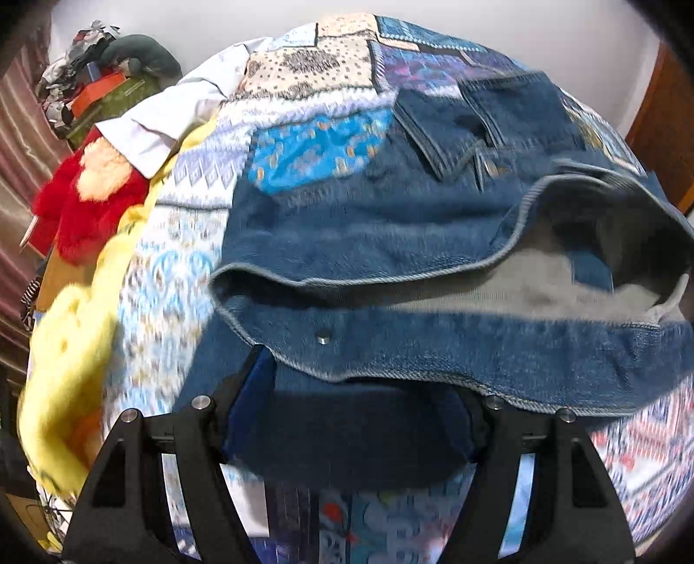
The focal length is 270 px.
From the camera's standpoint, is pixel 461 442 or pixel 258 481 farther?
pixel 258 481

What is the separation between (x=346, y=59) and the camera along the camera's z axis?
1.167 ft

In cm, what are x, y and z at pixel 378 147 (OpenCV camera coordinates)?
(2.8, -11.9, 21.7)

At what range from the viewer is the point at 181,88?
357 mm

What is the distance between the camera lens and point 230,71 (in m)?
0.386

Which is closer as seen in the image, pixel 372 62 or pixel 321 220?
pixel 321 220

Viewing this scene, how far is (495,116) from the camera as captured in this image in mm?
184

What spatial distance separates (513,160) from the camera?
18.1cm

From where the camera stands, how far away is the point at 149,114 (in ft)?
0.992

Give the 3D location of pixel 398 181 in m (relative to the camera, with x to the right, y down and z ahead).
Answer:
(0.042, -0.082, 0.207)

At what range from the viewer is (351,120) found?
245mm

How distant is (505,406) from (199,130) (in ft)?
1.384

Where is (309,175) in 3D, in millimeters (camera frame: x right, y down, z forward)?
(-35, -99, 237)

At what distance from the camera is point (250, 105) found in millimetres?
298

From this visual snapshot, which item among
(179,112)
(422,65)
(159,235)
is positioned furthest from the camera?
(422,65)

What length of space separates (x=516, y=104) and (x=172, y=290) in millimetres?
329

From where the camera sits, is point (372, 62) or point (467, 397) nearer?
point (467, 397)

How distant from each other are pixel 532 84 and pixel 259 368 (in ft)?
1.023

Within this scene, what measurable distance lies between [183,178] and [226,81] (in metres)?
0.348

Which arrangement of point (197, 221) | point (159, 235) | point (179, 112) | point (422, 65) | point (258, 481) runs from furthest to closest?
point (422, 65), point (179, 112), point (197, 221), point (159, 235), point (258, 481)

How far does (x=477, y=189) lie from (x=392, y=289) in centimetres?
12.8

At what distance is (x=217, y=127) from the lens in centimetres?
27.5

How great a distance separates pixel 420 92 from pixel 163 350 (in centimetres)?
30.6
